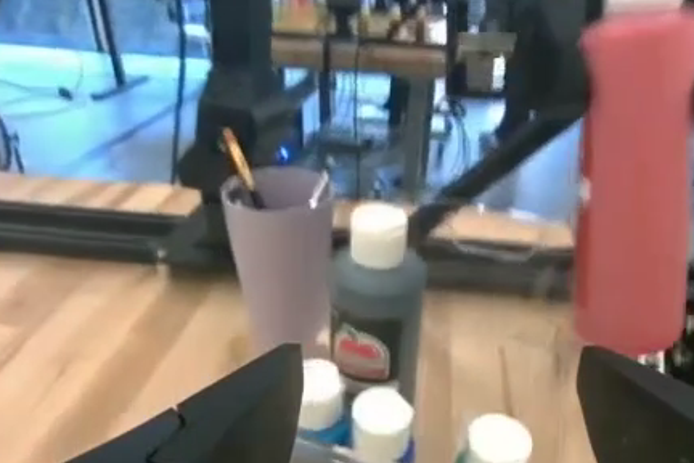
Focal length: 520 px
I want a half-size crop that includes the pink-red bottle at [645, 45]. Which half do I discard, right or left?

left

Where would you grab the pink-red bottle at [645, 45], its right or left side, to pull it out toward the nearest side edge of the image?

right

